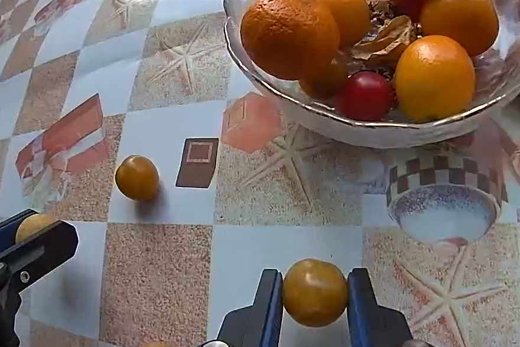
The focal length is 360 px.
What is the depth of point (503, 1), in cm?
12.9
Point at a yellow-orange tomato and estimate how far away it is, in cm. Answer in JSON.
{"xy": [136, 177], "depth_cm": 15.4}
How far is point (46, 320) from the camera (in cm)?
16.3
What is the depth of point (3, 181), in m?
0.20
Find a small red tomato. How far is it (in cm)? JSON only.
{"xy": [366, 96], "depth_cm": 13.7}
